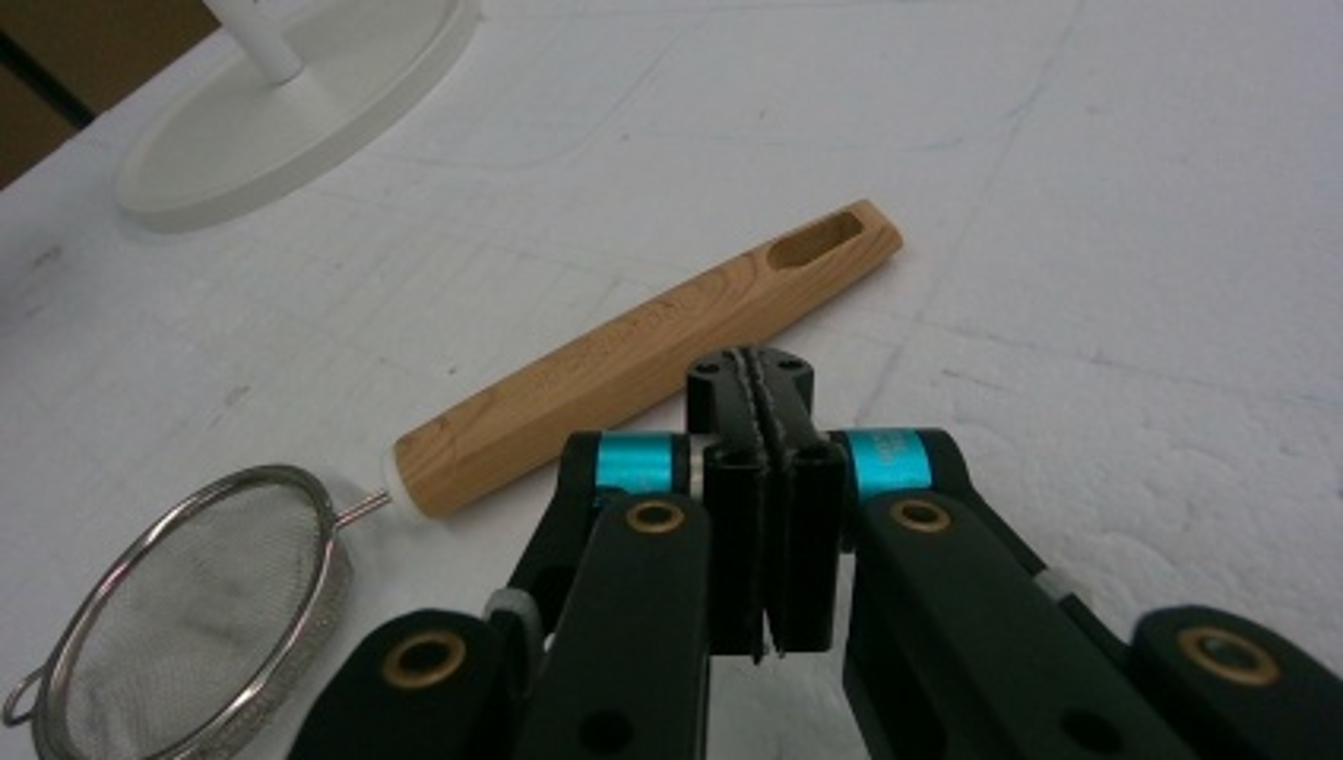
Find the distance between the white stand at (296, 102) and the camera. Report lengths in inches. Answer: The white stand at (296, 102) sits about 13.1 in away.
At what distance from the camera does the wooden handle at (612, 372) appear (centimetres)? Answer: Estimated at 14.4 cm.
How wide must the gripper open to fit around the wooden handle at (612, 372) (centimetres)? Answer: Around 1.9 cm, I'd say.
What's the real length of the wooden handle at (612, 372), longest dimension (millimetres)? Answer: Approximately 119 mm.
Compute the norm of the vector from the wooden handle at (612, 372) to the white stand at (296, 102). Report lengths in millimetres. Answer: My estimate is 286 mm.
